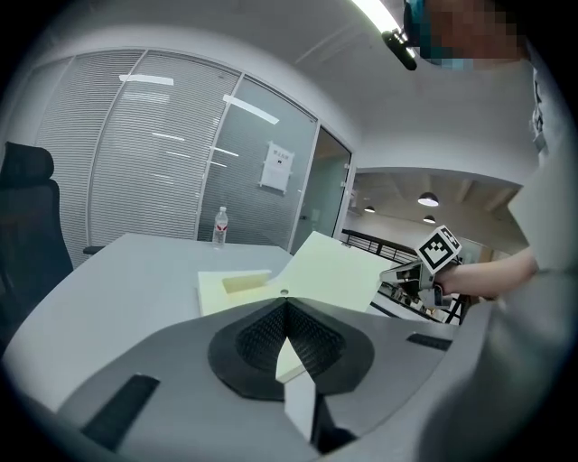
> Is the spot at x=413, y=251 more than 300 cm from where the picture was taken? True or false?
False.
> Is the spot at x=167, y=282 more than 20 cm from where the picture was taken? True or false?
True.
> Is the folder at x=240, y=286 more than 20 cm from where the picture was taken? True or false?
True.
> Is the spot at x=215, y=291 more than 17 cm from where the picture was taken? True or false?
True.
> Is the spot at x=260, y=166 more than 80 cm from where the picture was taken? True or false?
True.
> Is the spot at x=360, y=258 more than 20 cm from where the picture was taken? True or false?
True.
